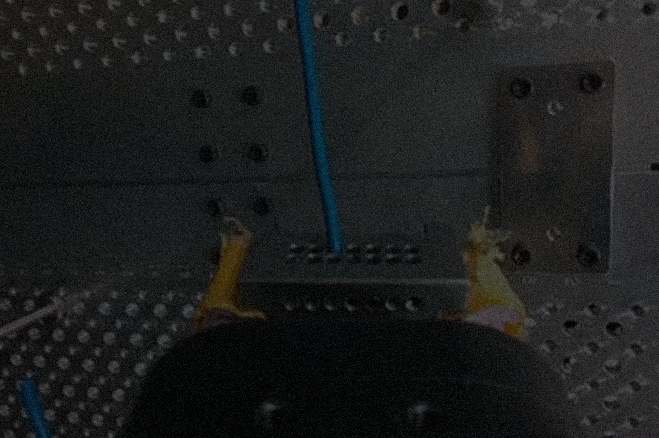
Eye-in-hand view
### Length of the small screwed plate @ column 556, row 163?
9.8 cm

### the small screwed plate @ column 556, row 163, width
5.1 cm

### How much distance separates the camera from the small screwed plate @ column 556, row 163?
29.2 cm

